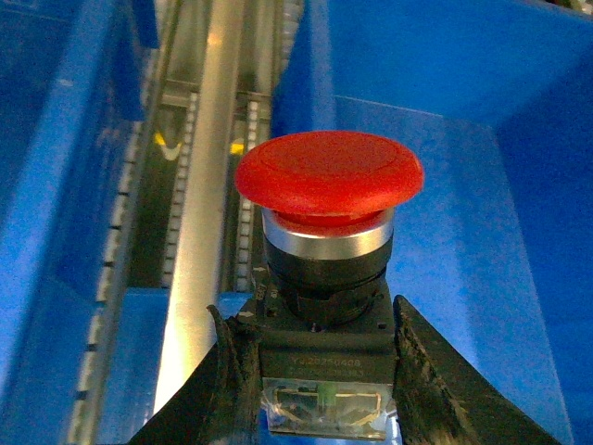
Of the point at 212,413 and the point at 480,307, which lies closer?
the point at 212,413

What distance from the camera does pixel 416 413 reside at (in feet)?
0.249

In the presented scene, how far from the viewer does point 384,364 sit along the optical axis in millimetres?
82

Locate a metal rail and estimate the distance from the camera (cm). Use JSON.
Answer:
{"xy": [199, 186], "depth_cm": 32.4}

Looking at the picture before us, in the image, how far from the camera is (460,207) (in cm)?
42.8

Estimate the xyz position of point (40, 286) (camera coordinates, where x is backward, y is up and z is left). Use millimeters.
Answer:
(-141, -23, 99)

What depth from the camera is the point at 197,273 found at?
281 millimetres

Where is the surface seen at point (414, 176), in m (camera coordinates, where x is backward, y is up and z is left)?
(-0.073, 0.010, -0.023)

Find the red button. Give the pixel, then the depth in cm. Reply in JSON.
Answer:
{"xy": [328, 176], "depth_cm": 6.9}

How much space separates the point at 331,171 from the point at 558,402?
1.386 feet

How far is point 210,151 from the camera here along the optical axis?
347 mm

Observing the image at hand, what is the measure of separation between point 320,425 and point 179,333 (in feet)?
0.611

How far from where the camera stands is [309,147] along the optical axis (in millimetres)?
80

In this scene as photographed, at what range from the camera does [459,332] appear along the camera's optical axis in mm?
363

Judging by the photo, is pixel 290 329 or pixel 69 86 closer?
pixel 290 329

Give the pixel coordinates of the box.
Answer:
[446, 56]

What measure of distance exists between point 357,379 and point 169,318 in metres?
0.206

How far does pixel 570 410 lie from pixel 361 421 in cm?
39.0

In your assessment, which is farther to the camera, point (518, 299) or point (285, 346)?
point (518, 299)

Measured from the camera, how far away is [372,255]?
7.6 centimetres
